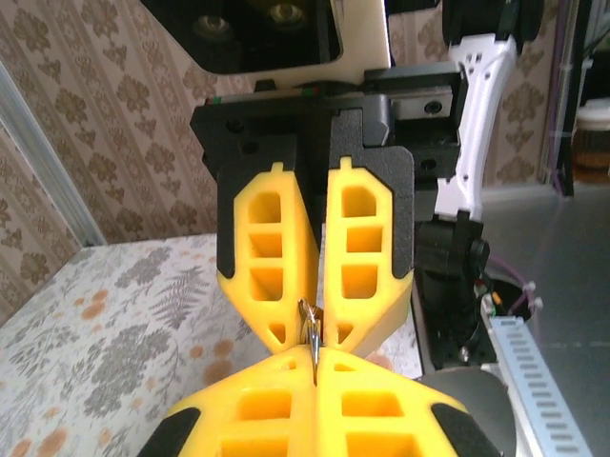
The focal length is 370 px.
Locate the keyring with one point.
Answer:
[312,333]

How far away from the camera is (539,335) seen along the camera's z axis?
1.427 feet

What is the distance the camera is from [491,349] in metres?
0.42

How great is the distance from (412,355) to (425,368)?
2.3 centimetres

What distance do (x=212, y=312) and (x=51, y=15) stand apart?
590 mm

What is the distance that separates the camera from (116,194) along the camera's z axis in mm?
840

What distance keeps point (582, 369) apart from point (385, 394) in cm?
43.9

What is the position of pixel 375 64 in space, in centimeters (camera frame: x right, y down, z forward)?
(2.3, -5.6, 12.6)

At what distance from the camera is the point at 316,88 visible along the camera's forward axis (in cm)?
13.5

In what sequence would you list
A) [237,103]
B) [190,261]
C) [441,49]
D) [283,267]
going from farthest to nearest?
[190,261] → [441,49] → [237,103] → [283,267]

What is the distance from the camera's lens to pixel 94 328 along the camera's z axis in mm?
600

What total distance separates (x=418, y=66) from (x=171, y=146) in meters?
0.72

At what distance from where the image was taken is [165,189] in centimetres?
81.8

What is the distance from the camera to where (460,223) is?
39.5cm

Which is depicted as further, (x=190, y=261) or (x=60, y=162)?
(x=60, y=162)

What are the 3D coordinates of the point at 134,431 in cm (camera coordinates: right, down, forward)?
(-20.3, 23.7, 42.9)

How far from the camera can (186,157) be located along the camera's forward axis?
2.520 ft

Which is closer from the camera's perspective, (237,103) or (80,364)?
(237,103)
